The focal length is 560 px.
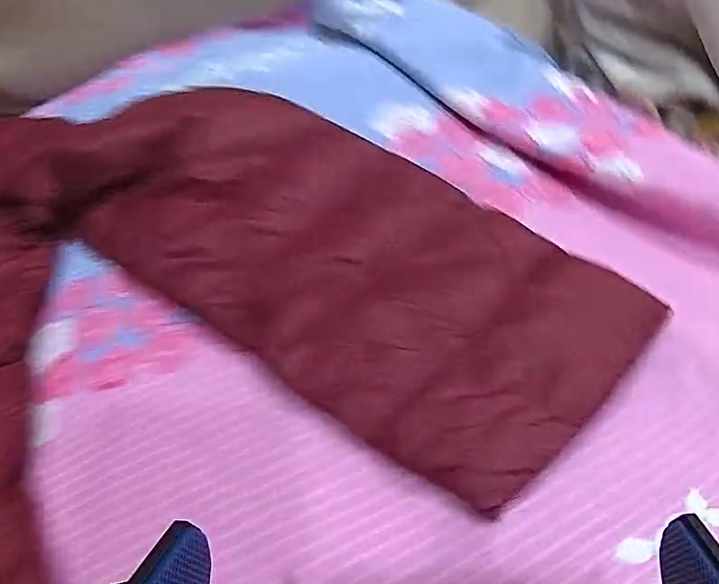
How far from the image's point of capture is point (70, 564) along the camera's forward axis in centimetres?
18.2

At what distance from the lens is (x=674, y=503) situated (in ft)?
0.548

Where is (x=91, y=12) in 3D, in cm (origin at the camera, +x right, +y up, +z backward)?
(-27.1, 28.3, -46.0)

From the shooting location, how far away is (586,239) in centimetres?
27.7

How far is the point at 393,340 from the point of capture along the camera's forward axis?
240 millimetres

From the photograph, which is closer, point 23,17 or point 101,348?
point 101,348

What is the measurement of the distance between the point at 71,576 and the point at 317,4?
0.481m

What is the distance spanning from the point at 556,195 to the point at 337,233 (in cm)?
12.8

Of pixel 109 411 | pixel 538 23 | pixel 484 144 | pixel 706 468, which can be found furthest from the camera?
pixel 538 23

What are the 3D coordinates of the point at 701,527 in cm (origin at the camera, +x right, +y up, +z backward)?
(6.6, -4.4, -8.6)

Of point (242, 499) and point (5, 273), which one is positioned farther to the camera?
point (5, 273)

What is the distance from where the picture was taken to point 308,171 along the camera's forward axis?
12.96 inches

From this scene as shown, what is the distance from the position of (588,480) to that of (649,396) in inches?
1.96

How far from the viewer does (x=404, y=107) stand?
0.368 meters

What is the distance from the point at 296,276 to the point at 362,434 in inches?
3.72

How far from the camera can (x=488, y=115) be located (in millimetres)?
350

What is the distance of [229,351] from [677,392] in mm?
201

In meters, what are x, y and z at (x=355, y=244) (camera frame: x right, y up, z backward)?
(-0.002, 0.024, -0.284)

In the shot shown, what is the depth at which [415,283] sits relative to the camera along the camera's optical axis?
0.261 m

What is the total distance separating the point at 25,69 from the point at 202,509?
498mm

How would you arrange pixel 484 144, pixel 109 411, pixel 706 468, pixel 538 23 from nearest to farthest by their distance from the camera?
1. pixel 706 468
2. pixel 109 411
3. pixel 484 144
4. pixel 538 23

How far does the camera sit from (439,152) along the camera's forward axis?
33.7cm

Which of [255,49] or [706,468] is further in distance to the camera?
[255,49]
